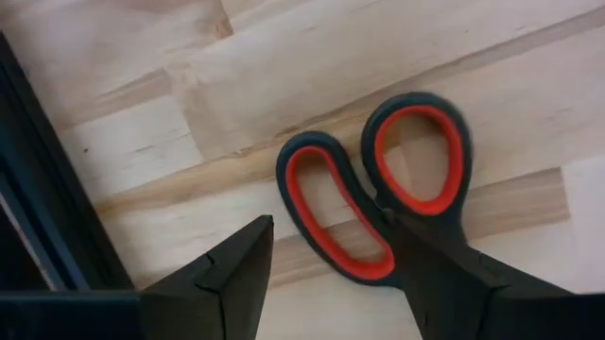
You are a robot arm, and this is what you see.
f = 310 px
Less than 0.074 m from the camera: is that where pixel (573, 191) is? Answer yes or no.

no

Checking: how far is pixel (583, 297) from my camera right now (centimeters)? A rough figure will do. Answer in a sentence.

Measured from the camera, pixel (583, 297) is 4 cm away.

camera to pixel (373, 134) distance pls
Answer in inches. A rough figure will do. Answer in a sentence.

Pixel (373, 134) has a depth from the camera of 5 in.

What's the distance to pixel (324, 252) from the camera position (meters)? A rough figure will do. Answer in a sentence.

From where the picture was taken, pixel (324, 252) is about 0.13 m away.

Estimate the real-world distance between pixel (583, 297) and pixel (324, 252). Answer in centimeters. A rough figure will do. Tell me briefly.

Straight-line distance, pixel (583, 297) to pixel (324, 252): 10 cm.

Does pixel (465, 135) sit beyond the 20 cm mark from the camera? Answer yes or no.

no

